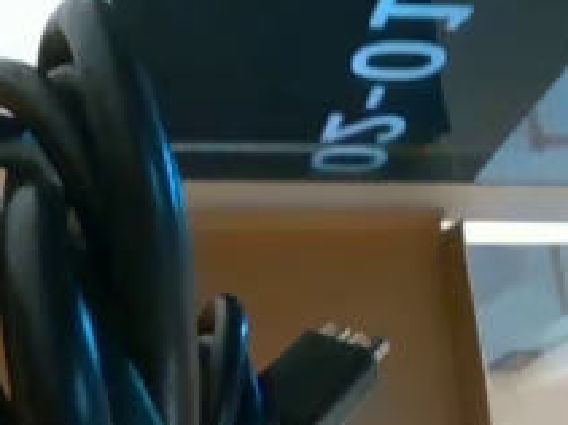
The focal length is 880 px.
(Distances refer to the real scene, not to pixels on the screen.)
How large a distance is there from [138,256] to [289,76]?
0.78 metres

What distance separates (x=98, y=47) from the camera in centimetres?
9.9

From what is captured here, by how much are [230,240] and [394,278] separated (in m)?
0.20

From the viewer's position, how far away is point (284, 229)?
1.05 meters

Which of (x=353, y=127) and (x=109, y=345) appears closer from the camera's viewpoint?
(x=109, y=345)

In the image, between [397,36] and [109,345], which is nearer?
[109,345]

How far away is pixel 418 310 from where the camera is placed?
1019 mm

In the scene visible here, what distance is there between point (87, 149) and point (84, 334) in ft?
0.07

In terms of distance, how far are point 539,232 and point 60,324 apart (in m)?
1.10

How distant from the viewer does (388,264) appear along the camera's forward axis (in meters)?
1.04

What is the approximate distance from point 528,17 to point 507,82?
0.349 ft

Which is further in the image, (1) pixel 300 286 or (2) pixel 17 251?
(1) pixel 300 286

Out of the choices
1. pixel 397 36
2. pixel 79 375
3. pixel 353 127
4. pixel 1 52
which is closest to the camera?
pixel 79 375

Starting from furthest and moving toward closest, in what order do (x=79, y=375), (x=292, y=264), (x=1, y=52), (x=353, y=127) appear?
(x=292, y=264), (x=353, y=127), (x=1, y=52), (x=79, y=375)

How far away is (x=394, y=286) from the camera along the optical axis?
1030 mm

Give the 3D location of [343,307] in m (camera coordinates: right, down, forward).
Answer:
(0.066, 0.110, 1.010)

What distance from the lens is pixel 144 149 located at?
0.09 metres

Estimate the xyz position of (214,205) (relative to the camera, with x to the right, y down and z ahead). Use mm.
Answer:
(-85, -8, 1043)

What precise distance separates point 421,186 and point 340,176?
10.3 cm

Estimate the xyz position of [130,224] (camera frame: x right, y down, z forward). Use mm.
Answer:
(-16, 1, 90)

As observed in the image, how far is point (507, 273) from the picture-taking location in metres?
2.12

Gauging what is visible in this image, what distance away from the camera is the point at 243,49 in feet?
2.64

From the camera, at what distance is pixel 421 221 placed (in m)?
1.08
